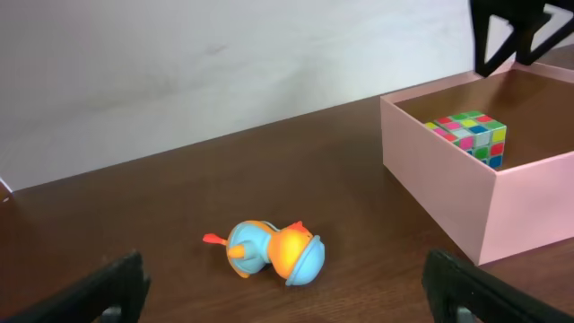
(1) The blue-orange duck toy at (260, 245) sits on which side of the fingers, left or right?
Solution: The blue-orange duck toy at (260, 245)? left.
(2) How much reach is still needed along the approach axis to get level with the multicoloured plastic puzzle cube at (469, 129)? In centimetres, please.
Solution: 25.2 centimetres forward.
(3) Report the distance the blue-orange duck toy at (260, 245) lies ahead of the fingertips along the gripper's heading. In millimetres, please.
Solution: 143 millimetres in the pointing direction.
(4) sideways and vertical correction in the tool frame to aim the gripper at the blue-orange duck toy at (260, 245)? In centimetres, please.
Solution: In the tool frame, pointing the fingers straight at the blue-orange duck toy at (260, 245) calls for a shift of 2.6 centimetres to the left and 12.0 centimetres down.
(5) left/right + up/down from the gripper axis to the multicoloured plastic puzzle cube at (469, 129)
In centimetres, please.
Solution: It's 21.3 centimetres to the right and 4.3 centimetres down in the gripper's frame.
